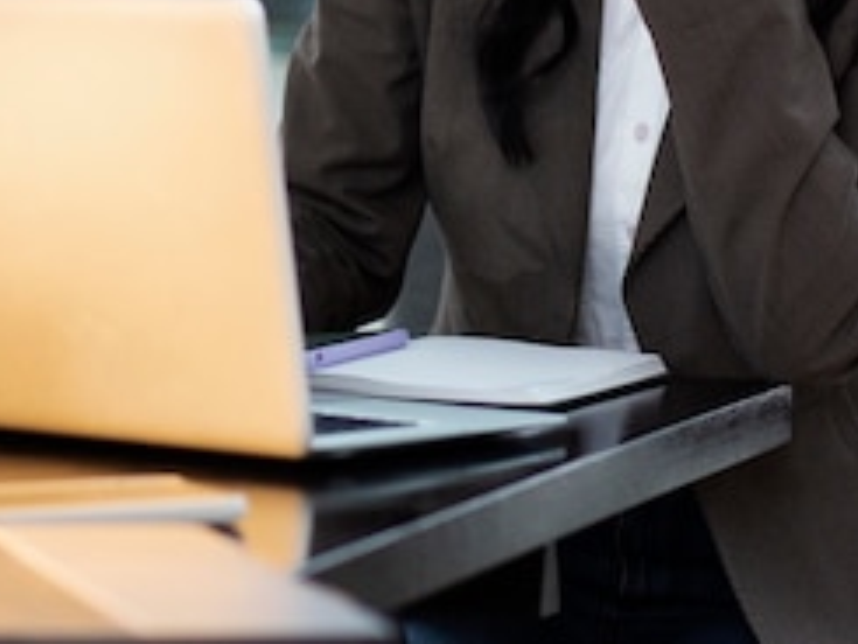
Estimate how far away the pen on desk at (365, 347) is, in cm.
252.3
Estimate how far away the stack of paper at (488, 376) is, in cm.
247.2
